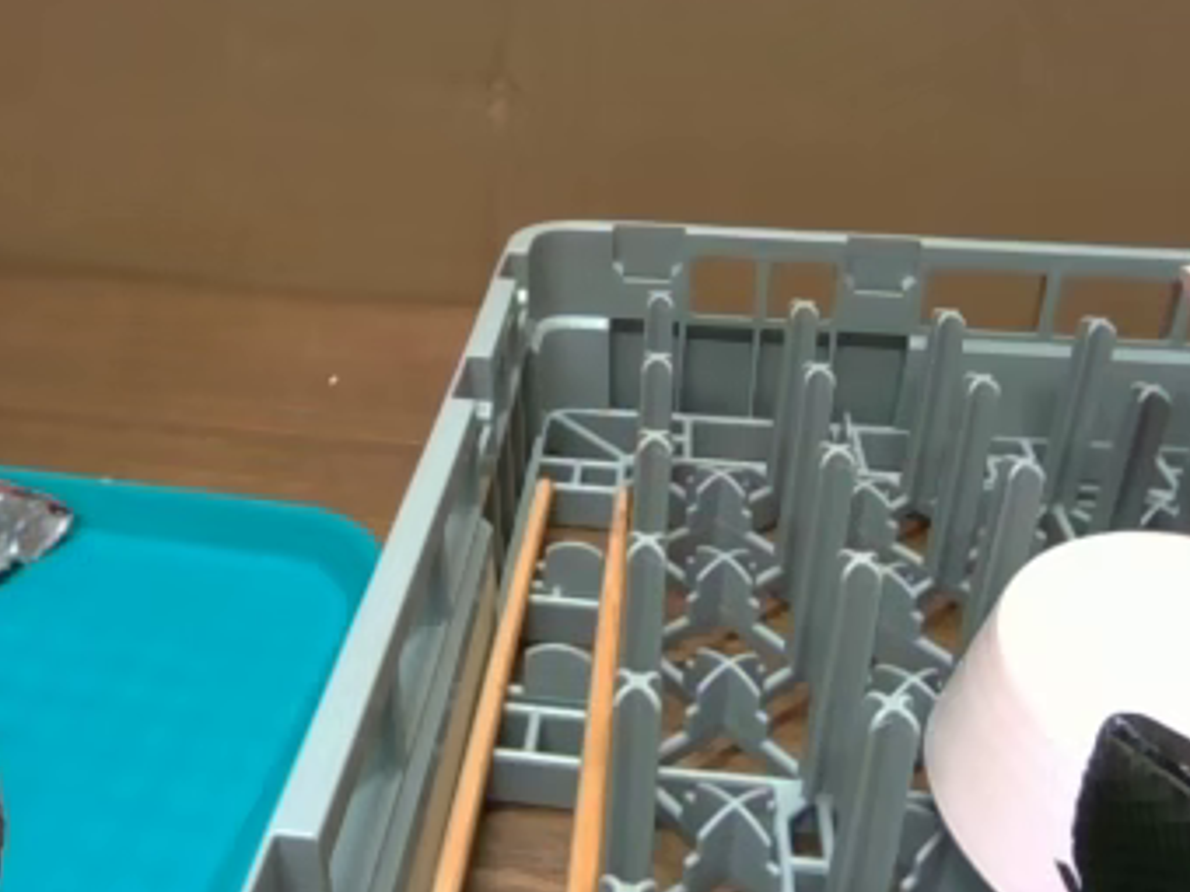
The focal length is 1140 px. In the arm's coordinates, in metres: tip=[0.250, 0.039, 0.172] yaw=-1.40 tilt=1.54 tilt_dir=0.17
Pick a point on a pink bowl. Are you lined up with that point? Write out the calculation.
Pink bowl: pixel (1177, 627)
Going straight down, the gripper lands: below the image
Error right in the image ≈ 0.144 m
Error up in the image ≈ 0.131 m
Image right, in the arm's axes = (cos(yaw), sin(yaw)) = (cos(-1.40), sin(-1.40)) = (0.170, -0.985)
Image up, in the arm's axes = (-sin(yaw), cos(yaw)) = (0.985, 0.170)
Move = error right * image right + error up * image up = 0.144 * (0.170, -0.985) + 0.131 * (0.985, 0.170) = (0.154, -0.120) m
Target = tip + move = (0.250, 0.039) + (0.154, -0.120) = (0.404, -0.081) m
Length of the move = sqrt(0.154^2 + (-0.120)^2) = 0.195 m
Lined up (within 0.02 m)? 0.195 >= 0.02, so no
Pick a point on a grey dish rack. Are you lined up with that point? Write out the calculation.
Grey dish rack: pixel (967, 446)
Going straight down, the gripper lands: below the image
Error right in the image ≈ 0.152 m
Error up in the image ≈ 0.273 m
Image right, in the arm's axes = (cos(yaw), sin(yaw)) = (cos(-1.40), sin(-1.40)) = (0.170, -0.985)
Image up, in the arm's axes = (-sin(yaw), cos(yaw)) = (0.985, 0.170)
Move = error right * image right + error up * image up = 0.152 * (0.170, -0.985) + 0.273 * (0.985, 0.170) = (0.295, -0.103) m
Target = tip + move = (0.250, 0.039) + (0.295, -0.103) = (0.545, -0.064) m
Length of the move = sqrt(0.295^2 + (-0.103)^2) = 0.312 m
Lined up (within 0.02 m)? 0.312 >= 0.02, so no
